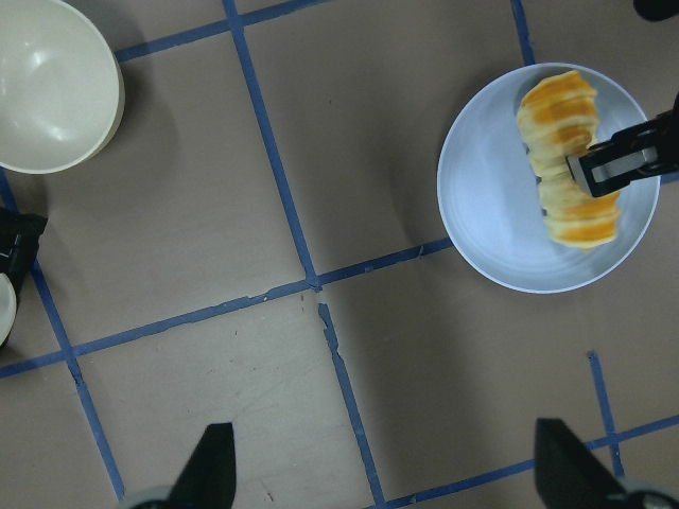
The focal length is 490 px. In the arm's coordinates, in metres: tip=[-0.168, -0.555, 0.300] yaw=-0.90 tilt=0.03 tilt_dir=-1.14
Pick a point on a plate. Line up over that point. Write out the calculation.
Plate: pixel (489, 204)
Where the gripper would land: (346, 281)
Error right in the picture ≈ 0.132 m
Error up in the picture ≈ 0.071 m
Picture right, in the arm's axes = (cos(yaw), sin(yaw)) = (cos(-0.90), sin(-0.90)) = (0.622, -0.783)
Picture up, in the arm's axes = (-sin(yaw), cos(yaw)) = (0.783, 0.622)
Move = error right × picture right + error up × picture up = 0.132 × (0.622, -0.783) + 0.071 × (0.783, 0.622) = (0.138, -0.059) m
Target = tip + move = (-0.168, -0.555) + (0.138, -0.059) = (-0.030, -0.614) m
Length of the move = √(0.138² + (-0.059)²) = 0.150 m
Lined up already (within 0.02 m)? 0.150 ≥ 0.02, so no
